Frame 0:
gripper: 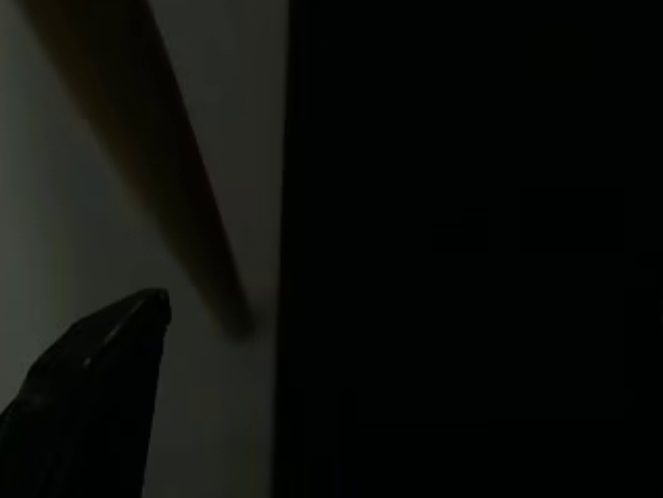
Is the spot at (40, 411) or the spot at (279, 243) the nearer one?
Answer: The spot at (40, 411).
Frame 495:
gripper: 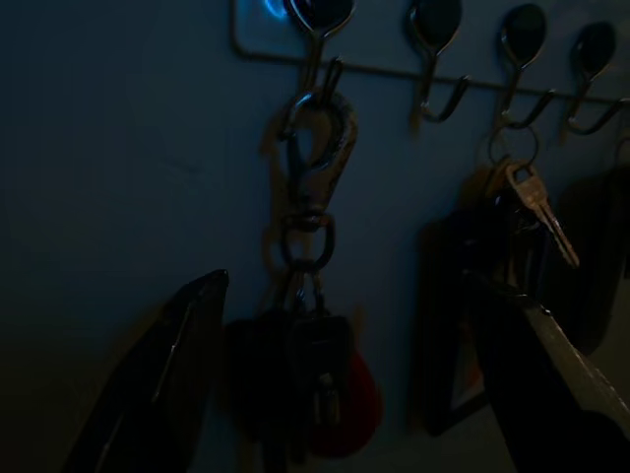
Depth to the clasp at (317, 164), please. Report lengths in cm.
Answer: Around 12 cm.
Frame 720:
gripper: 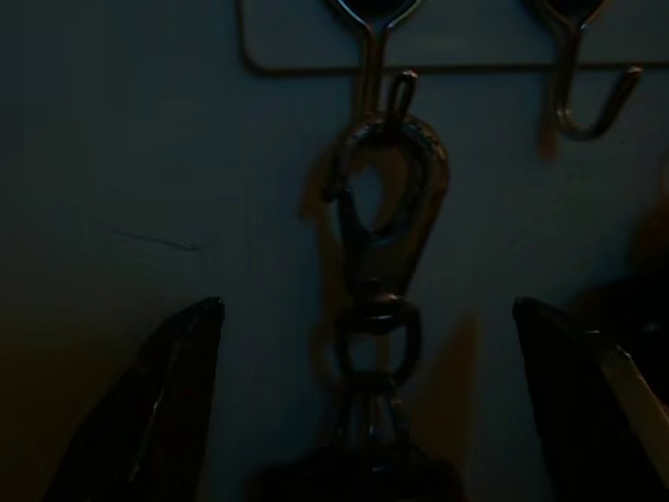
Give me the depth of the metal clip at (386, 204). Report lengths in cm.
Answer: Around 11 cm.
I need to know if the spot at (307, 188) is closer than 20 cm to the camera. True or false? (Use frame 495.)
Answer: True.
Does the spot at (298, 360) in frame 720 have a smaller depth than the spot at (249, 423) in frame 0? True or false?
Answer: True.
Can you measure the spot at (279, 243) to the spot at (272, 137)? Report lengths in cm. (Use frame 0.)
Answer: Around 10 cm.
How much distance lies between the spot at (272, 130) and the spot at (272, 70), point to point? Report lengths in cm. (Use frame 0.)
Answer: Around 6 cm.
